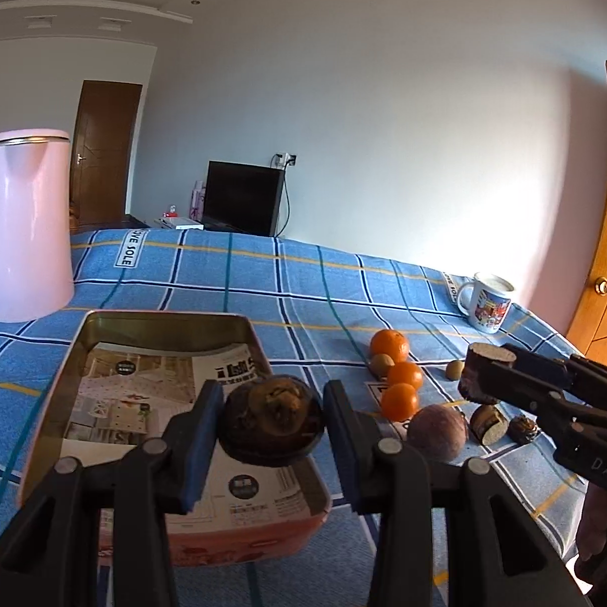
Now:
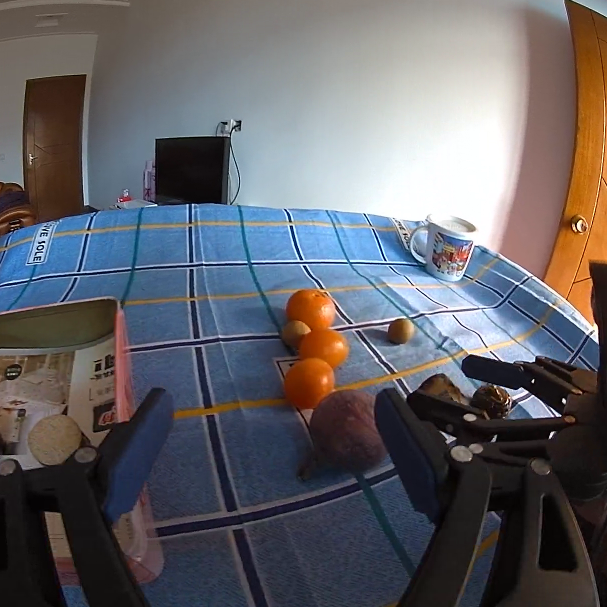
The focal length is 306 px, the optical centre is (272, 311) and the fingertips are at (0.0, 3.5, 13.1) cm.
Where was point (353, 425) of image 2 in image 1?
[445, 427]
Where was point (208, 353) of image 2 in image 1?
[314, 373]
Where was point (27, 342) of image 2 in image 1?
[139, 342]
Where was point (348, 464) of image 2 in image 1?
[440, 456]
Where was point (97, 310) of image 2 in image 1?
[219, 323]
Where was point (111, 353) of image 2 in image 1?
[233, 363]
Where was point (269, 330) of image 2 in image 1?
[357, 359]
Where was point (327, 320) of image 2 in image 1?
[404, 356]
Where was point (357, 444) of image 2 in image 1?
[447, 440]
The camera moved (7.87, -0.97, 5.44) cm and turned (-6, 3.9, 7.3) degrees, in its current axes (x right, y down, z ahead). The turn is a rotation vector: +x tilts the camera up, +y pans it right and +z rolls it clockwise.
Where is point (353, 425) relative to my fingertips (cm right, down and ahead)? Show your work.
Match in image 1: (445, 427)
Lens distortion: too large to triangulate
Estimated depth ≈ 14.3 cm
Right of the camera ≈ 4.1 cm
Down from the camera ≈ 5.8 cm
Offset = (right, down, depth) − fingertips = (4.1, 5.8, 14.3) − (0.0, 3.5, 13.1) = (4.1, 2.3, 1.2) cm
Is that point where the fingertips would close? no
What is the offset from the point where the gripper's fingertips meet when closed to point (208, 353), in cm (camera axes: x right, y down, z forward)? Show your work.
Match in image 1: (314, 373)
Lens distortion: small
Without the rotation = (314, 373) rotated by (6, -3.9, -7.3) degrees = (298, 336)
Disparity in x = 298 − 208 = 90 px
Pixels from centre = 298 − 272 = 26 px
Depth = (focal length × move right − pixels from centre × move ahead) ÷ disparity = (306 × 7.87 − 26 × 5.44) ÷ 90 = (2408.22 − 141.44) ÷ 90 = 2266.78 ÷ 90 = 25.2 cm
Right of the camera ≈ -5.4 cm
Down from the camera ≈ 3.6 cm
Offset = (right, down, depth) − fingertips = (-5.4, 3.6, 25.2) − (0.0, 3.5, 13.1) = (-5.4, 0.1, 12.1) cm
Is that point where the fingertips would close? no
